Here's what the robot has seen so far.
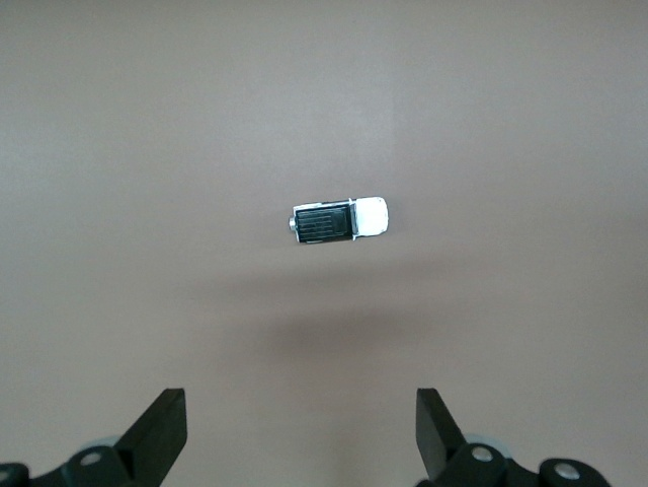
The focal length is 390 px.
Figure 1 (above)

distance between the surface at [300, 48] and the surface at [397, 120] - 6.3 inches
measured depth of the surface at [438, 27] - 19.8 inches
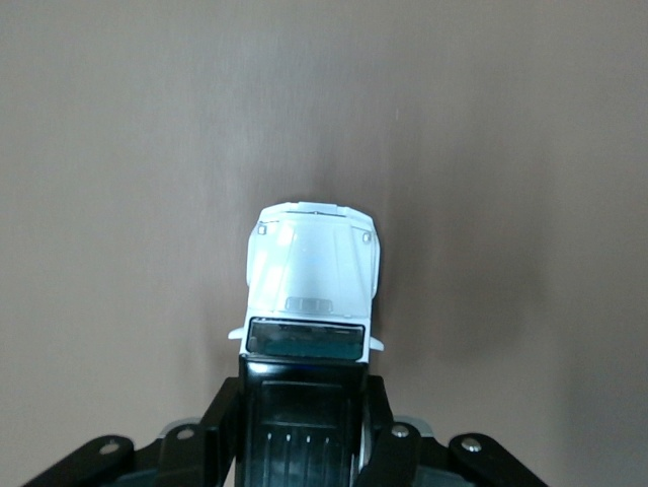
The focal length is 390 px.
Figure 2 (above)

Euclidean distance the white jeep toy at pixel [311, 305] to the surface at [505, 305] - 3.5 inches
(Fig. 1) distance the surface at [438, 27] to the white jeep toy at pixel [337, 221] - 11.1 inches
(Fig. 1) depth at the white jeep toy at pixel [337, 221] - 20.4 inches
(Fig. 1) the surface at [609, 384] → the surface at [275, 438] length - 19.9 inches
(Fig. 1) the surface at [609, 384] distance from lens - 22.7 inches
